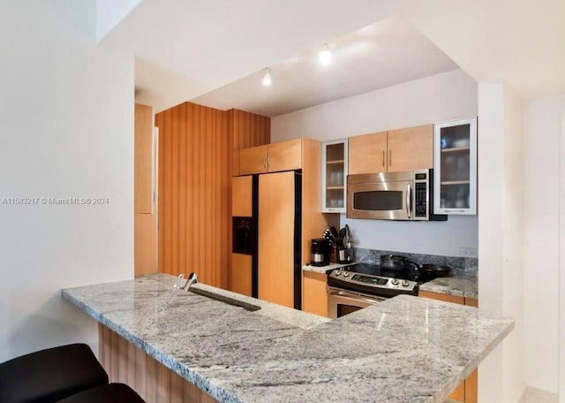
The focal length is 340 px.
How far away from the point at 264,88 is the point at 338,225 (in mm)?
1613

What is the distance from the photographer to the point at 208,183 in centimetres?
385

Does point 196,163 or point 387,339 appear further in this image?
point 196,163

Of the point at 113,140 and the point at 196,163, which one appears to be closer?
the point at 113,140

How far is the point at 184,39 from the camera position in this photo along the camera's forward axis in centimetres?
164

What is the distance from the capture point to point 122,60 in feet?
5.99

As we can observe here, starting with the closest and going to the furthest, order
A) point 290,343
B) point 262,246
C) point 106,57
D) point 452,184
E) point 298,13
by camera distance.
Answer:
point 290,343, point 298,13, point 106,57, point 452,184, point 262,246

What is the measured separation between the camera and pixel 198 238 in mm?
3734

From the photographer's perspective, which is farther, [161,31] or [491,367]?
[491,367]

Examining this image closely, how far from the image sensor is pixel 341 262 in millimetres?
3453

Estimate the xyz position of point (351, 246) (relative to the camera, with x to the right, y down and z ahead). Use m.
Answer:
(0.73, 0.47, 3.60)

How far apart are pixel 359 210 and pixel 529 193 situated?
128 centimetres

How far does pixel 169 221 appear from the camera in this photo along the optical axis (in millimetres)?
3494

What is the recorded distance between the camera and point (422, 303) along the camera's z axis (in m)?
1.32

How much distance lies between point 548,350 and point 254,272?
254cm

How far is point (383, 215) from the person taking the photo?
2.99m

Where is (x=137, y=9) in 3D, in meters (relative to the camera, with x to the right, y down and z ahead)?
(-0.59, -0.79, 1.41)

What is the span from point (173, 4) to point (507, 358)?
2641 millimetres

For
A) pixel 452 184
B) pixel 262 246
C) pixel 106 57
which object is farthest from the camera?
pixel 262 246

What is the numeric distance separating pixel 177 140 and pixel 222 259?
1418mm

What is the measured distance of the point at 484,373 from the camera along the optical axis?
2100 millimetres

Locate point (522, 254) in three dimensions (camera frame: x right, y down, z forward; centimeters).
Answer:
(175, 39, 250)

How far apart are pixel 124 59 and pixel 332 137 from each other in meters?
2.35
